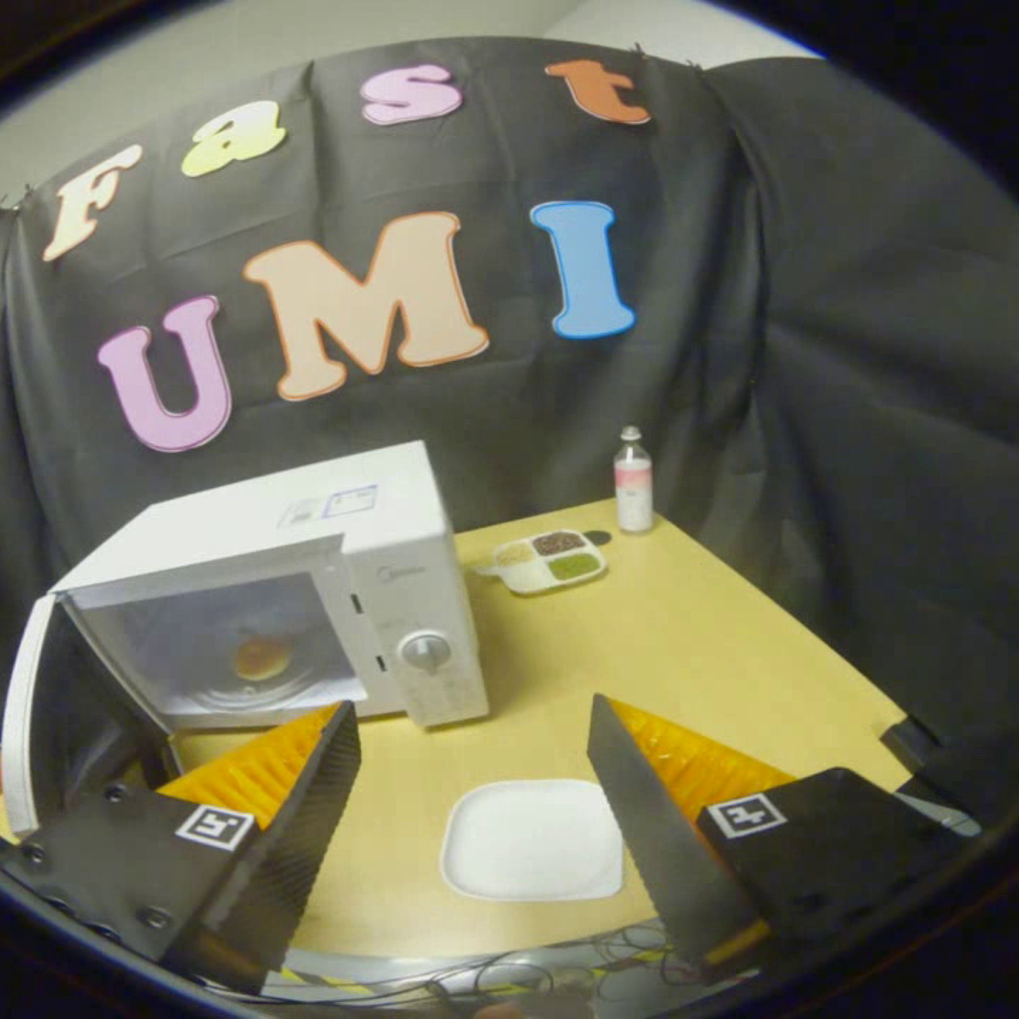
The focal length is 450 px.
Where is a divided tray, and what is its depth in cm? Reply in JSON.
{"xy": [552, 561], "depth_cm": 66.9}
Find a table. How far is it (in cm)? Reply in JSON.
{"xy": [691, 651], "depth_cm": 43.6}
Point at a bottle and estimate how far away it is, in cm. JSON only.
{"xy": [634, 480], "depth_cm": 66.6}
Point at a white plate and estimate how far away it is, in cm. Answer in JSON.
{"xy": [532, 839], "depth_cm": 27.0}
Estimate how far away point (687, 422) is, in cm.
79.0
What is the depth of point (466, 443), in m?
0.767
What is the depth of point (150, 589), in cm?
33.4
